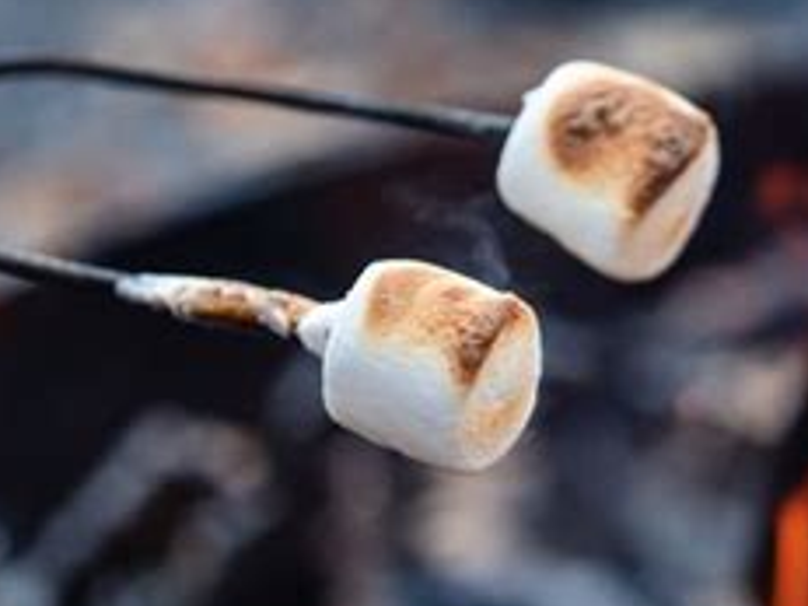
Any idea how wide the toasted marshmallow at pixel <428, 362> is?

About 0.025 m, judging by the image.

